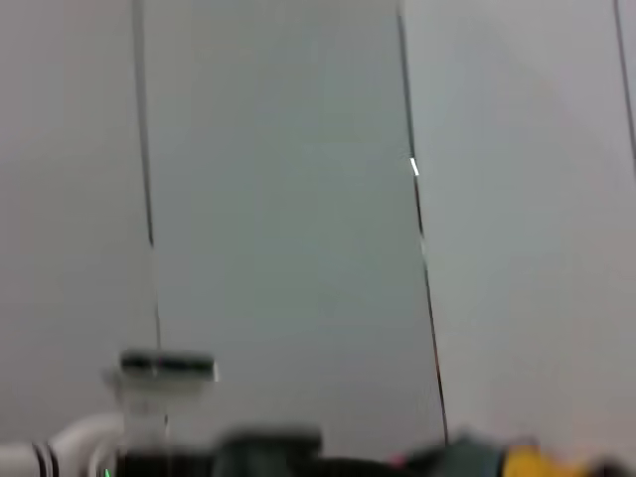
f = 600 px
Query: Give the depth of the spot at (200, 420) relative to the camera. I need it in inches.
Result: 32.1
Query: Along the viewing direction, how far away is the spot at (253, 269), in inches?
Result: 33.3
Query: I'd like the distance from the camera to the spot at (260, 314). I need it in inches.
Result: 33.3
